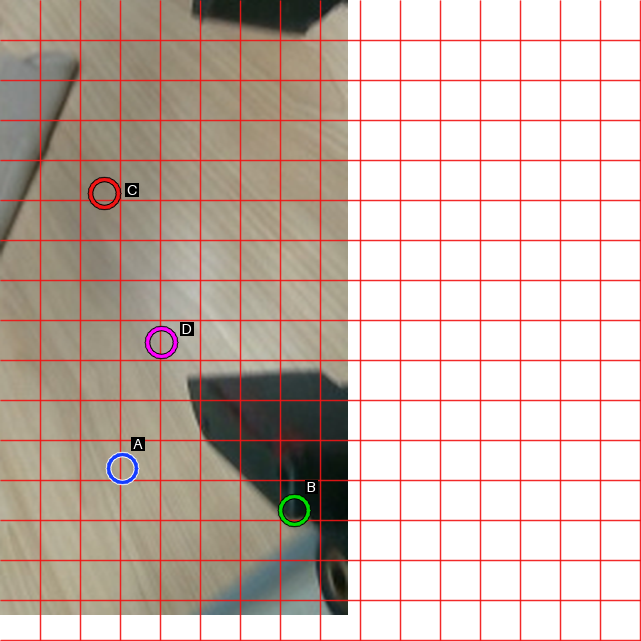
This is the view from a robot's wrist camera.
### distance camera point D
Measured from the camera, point D is 0.27 meters away.

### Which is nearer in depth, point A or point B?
Out of point A and point B, closest to the camera is point B.

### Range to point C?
The estimated depth of point C from the camera is 0.30 meters.

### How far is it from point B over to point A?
From point B to point A it is 0.22 meters.

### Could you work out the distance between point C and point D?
Point C and point D are 0.09 meters apart.

